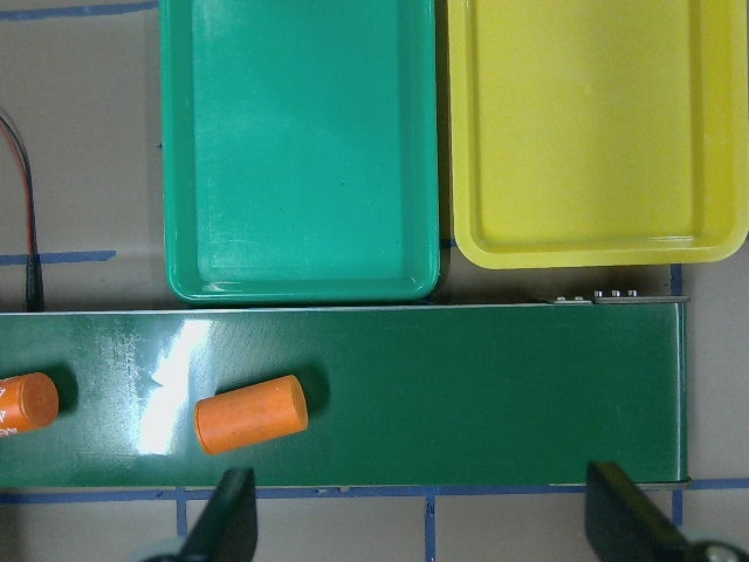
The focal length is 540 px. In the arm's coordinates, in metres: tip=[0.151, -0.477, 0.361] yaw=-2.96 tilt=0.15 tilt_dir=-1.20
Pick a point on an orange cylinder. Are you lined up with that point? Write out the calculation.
Orange cylinder: pixel (253, 415)
Spot straight below the gripper: (403, 362)
Offset right in the image ≈ -0.121 m
Offset up in the image ≈ -0.039 m
Image right, in the arm's axes = (cos(yaw), sin(yaw)) = (cos(-2.96), sin(-2.96)) = (-0.984, -0.181)
Image up, in the arm's axes = (-sin(yaw), cos(yaw)) = (0.181, -0.984)
Move = offset right * image right + offset up * image up = -0.121 * (-0.984, -0.181) + (-0.039) * (0.181, -0.984) = (0.112, 0.060) m
Target = tip + move = (0.151, -0.477) + (0.112, 0.060) = (0.263, -0.417) m
Length of the move = sqrt(0.112^2 + 0.060^2) = 0.127 m
Lined up (within 0.02 m)? 0.127 >= 0.02, so no
